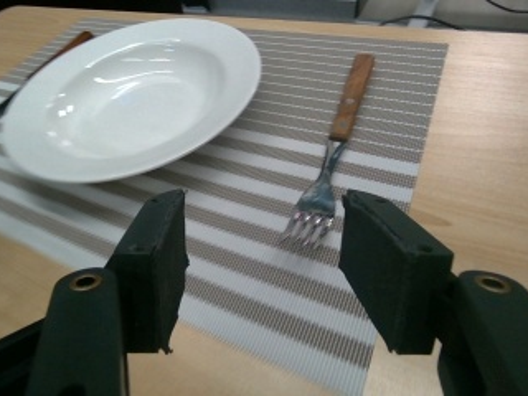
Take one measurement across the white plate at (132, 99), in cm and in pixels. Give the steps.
Real size ≈ 20.6 cm
Edges: (2, 143), (259, 57)
Size in pixels = sqrt((259 - 2)^2 + (143 - 57)^2) = 271 px
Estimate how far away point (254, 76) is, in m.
0.268
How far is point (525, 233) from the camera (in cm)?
19.2
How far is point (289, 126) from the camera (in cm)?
27.5
